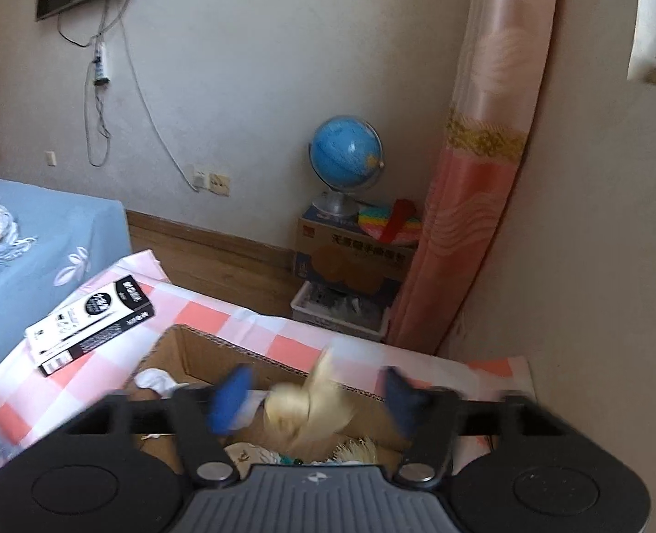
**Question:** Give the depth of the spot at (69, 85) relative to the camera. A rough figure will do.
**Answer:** about 1078 mm

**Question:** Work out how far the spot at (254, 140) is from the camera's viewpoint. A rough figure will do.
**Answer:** about 1089 mm

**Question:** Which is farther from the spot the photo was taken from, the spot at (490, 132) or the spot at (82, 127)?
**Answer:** the spot at (82, 127)

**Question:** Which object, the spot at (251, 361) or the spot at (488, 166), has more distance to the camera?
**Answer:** the spot at (488, 166)

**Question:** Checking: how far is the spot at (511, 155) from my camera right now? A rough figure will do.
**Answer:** about 551 mm

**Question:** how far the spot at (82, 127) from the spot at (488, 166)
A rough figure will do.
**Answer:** about 1625 mm

